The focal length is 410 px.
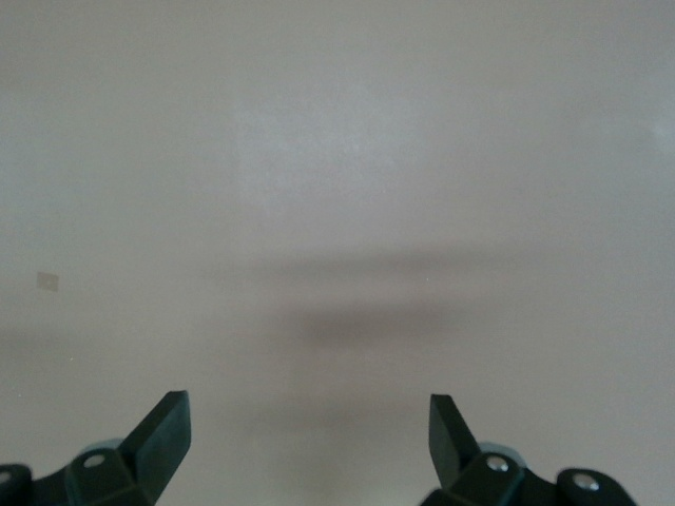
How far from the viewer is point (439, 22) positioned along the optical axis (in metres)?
0.51

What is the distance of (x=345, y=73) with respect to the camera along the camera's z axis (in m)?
0.52

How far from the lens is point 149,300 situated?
566 millimetres

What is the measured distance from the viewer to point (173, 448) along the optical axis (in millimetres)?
136

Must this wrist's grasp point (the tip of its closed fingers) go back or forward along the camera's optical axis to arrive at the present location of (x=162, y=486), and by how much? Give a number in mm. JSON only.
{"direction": "back", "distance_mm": 38}

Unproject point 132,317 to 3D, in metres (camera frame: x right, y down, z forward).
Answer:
(-0.291, 0.089, 0.569)

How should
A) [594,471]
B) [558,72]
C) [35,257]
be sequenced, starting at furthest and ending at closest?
[35,257] > [558,72] > [594,471]

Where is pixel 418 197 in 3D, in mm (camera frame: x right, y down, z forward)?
(104, -76, 545)

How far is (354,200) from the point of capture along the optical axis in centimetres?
54.6

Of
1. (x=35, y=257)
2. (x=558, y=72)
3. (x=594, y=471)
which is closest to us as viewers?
(x=594, y=471)

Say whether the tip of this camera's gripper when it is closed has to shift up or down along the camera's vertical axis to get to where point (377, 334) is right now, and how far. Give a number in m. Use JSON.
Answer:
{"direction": "down", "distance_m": 0.052}

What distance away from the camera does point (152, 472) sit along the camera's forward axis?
121mm

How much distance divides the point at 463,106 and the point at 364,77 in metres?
0.13

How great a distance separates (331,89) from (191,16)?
0.20 metres

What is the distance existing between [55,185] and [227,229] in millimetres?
240

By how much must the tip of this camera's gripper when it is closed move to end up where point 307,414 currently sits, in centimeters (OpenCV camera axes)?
(-3.6, 17.1, 42.2)

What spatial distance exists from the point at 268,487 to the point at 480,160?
0.56 m

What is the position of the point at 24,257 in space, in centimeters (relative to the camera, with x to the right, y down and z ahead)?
(-43.7, 0.4, 56.0)

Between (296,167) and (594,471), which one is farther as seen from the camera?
(296,167)

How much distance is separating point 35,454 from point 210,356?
0.31 m

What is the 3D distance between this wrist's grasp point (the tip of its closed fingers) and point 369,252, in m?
0.40

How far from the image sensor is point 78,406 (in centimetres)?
58.7

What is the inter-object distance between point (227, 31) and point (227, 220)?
0.798 feet

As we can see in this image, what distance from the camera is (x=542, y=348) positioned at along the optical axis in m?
0.57

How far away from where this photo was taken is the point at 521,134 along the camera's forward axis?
1.746ft

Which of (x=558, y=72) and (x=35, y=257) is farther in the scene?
(x=35, y=257)

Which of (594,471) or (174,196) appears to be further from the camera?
(174,196)
